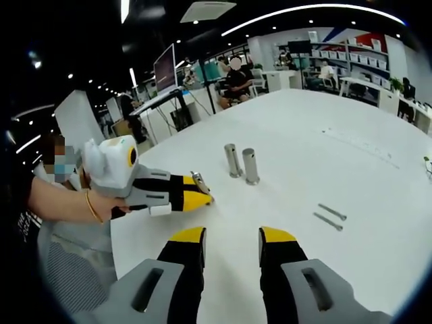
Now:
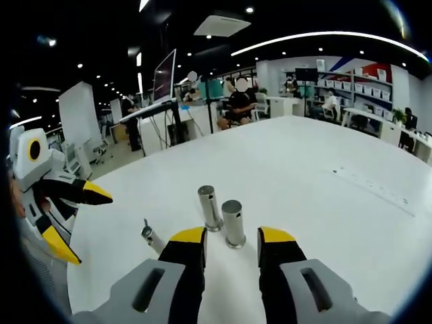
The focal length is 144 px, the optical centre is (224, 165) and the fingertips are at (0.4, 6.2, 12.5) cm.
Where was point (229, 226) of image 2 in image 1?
[247, 167]
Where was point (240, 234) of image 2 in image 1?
[255, 173]
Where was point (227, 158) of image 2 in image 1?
[235, 130]
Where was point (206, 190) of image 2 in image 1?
[229, 146]
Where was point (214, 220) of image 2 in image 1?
[236, 169]
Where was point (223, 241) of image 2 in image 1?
[244, 182]
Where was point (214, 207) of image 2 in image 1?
[236, 159]
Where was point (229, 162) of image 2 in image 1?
[238, 133]
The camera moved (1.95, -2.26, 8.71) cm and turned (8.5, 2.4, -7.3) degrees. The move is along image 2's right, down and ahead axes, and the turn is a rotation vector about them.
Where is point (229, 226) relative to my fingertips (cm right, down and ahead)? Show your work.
In image 1: (247, 167)
Lens distortion: too large to triangulate
Depth ≈ 13.5 cm
Right of the camera ≈ 0.5 cm
Down from the camera ≈ 6.2 cm
From the fingertips = (right, down, depth) − fingertips = (0.5, 6.2, 13.5) − (0.4, 6.2, 12.5) = (0.1, 0.0, 1.0) cm
If I closed now, would that point be between the fingertips? maybe
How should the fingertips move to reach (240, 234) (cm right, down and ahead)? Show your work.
In image 1: (255, 173)
Lens distortion: too large to triangulate
Depth ≈ 14.2 cm
Right of the camera ≈ 1.7 cm
Down from the camera ≈ 7.5 cm
From the fingertips = (right, down, depth) − fingertips = (1.7, 7.5, 14.2) − (0.4, 6.2, 12.5) = (1.3, 1.3, 1.7) cm
If I closed now, would that point be between the fingertips? no
